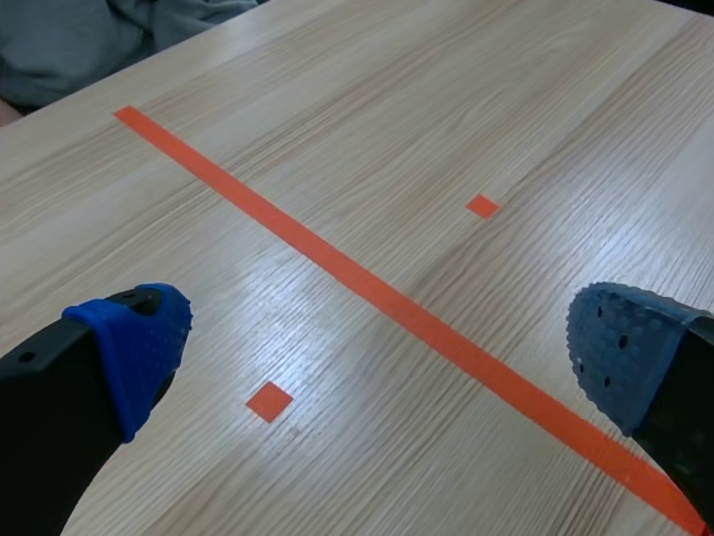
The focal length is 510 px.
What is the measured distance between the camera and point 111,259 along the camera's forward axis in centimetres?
35.8

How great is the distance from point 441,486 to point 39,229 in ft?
1.119

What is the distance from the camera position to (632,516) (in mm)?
249

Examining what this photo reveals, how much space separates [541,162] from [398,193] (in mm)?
123

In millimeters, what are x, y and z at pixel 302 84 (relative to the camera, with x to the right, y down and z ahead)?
(-53, -179, 499)

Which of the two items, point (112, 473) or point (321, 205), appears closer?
point (112, 473)

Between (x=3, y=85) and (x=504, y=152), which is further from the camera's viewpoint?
(x=3, y=85)

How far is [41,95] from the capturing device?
658 mm

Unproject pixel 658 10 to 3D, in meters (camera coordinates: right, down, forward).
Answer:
(0.337, -0.288, 0.584)

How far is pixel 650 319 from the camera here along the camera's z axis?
8.9cm

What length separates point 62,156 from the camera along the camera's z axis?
0.433 m

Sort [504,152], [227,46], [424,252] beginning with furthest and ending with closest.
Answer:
[227,46]
[504,152]
[424,252]

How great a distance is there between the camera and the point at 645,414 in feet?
0.301

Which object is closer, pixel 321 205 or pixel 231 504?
pixel 231 504

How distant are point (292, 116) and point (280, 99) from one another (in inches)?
1.17

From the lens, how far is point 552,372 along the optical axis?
0.300 meters

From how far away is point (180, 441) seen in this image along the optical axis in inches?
10.78

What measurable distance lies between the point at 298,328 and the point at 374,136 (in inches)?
7.98

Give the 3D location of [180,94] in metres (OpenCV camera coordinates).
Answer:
(-0.171, -0.168, 0.490)

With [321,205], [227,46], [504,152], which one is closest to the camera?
[321,205]

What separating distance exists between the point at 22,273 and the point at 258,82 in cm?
27.7

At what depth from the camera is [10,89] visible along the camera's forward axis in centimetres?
64.3

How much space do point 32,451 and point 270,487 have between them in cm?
20.6
